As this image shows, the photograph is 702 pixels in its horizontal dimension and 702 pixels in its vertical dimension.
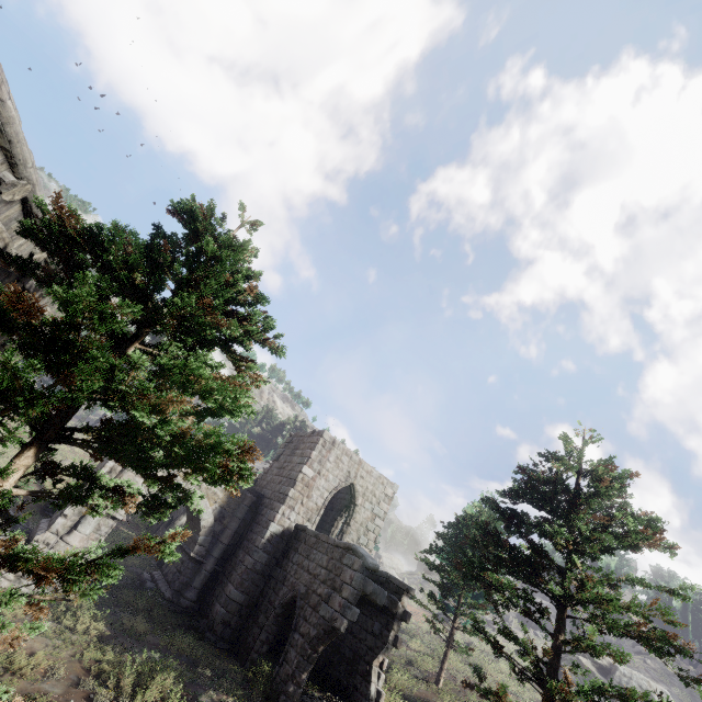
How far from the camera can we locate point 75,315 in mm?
3998

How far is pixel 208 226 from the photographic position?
6410mm

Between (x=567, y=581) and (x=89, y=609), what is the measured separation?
15.5m

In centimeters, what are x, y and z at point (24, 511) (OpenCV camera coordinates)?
(-1727, 851, 1858)

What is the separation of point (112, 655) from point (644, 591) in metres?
86.3

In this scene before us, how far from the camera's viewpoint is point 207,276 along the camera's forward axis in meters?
5.39

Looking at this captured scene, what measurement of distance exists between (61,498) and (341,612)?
9.56 meters

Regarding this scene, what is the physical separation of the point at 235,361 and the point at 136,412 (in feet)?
10.4

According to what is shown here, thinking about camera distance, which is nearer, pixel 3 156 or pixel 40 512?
pixel 3 156

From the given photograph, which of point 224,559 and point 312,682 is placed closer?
point 312,682

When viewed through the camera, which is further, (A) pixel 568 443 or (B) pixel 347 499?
(B) pixel 347 499

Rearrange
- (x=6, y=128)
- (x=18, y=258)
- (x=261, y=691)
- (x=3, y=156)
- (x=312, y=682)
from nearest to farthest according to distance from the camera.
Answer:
(x=6, y=128)
(x=3, y=156)
(x=18, y=258)
(x=261, y=691)
(x=312, y=682)

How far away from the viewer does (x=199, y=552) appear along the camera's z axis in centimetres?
1659

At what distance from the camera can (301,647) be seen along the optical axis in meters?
11.7

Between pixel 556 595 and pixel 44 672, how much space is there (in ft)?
45.4

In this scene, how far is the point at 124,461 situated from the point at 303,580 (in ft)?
35.8

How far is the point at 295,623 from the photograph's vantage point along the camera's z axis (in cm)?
1256

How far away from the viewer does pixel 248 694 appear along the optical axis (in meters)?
11.1

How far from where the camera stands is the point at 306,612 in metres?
12.6

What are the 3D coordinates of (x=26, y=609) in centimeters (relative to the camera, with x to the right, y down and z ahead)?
(-433, 345, 469)

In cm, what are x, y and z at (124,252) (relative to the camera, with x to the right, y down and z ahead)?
(-401, -174, 621)

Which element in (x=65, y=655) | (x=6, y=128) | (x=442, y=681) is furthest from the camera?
(x=442, y=681)

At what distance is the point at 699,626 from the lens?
51.8 metres
